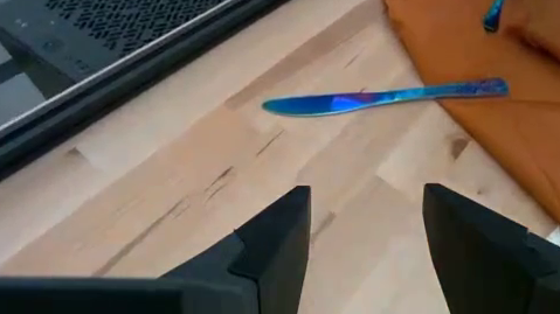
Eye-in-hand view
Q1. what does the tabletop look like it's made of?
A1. It looks like wood, with planks of light-coloured grain.

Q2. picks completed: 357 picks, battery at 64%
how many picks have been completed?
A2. 357 picks

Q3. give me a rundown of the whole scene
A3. A shiny blue knife with a purple tint lies on a light wood surface, its handle end resting over an orange-brown cloth on the right. A black-framed object with a dark perforated panel is at the upper left, and part of another blue shiny item shows at the top right. Two dark gripper fingers reach in from the bottom.

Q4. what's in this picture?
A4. A gripper's view of a shiny blue knife on a wooden surface, partly over an orange-brown cloth.

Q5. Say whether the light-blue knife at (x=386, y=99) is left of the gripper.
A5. no

